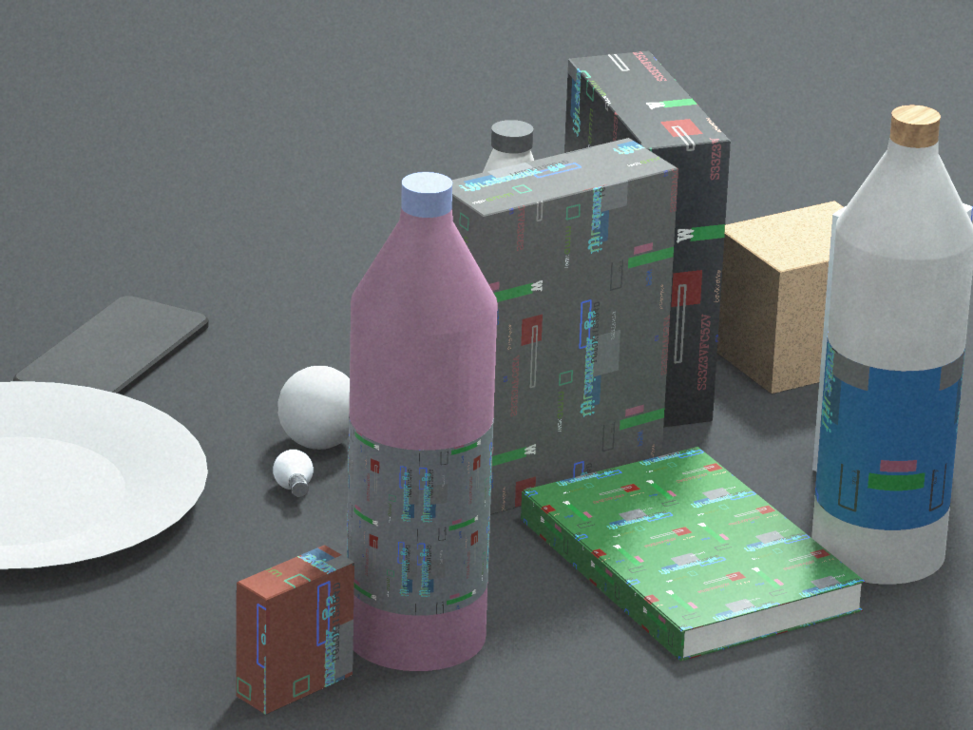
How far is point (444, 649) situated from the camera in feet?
7.836

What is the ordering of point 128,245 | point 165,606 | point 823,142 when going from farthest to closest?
point 823,142 → point 128,245 → point 165,606

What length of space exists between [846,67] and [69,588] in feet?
3.488

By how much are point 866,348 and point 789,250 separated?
0.299 meters

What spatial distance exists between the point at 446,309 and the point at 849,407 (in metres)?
0.312

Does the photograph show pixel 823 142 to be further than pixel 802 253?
Yes

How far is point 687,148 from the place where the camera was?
102.04 inches

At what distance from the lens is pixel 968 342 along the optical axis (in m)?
2.818

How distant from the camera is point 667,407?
8.792 ft

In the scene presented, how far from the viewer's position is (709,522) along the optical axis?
2524 mm

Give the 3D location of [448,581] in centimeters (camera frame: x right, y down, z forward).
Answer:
(-2.3, 13.2, 236.7)

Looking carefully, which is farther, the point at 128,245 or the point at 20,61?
the point at 20,61

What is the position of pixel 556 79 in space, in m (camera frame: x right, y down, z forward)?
(0.058, -0.238, 3.233)

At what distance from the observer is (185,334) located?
2.774 m

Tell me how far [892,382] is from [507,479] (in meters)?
0.281

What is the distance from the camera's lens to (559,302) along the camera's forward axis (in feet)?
8.287

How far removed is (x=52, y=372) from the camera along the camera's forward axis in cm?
271.5
